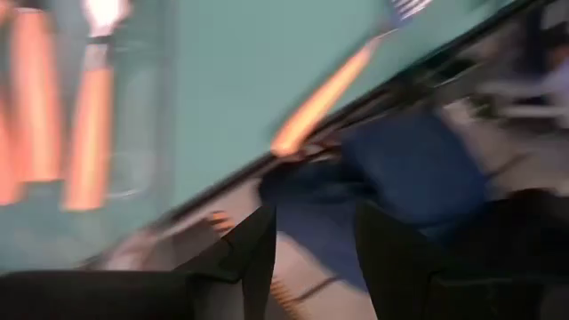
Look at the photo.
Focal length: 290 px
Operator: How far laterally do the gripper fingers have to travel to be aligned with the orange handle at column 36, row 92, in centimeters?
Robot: Best guess: 16.7 cm left.
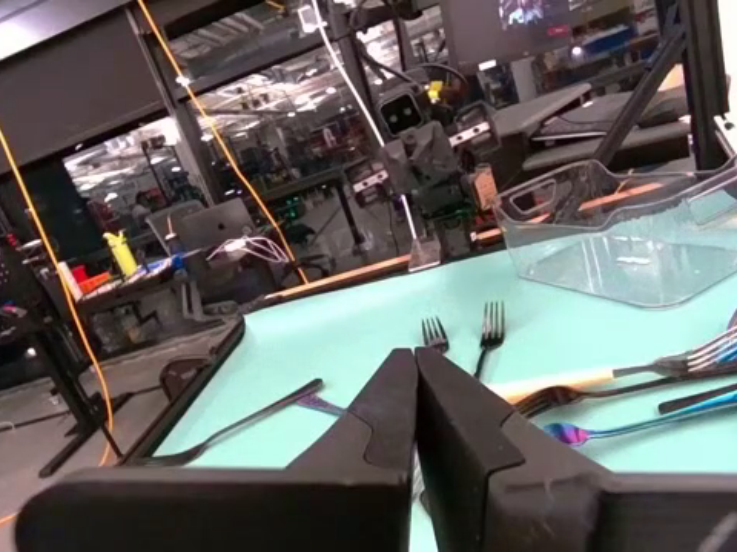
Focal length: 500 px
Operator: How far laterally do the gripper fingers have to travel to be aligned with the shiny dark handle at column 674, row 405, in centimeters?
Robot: Best guess: 20.0 cm right.
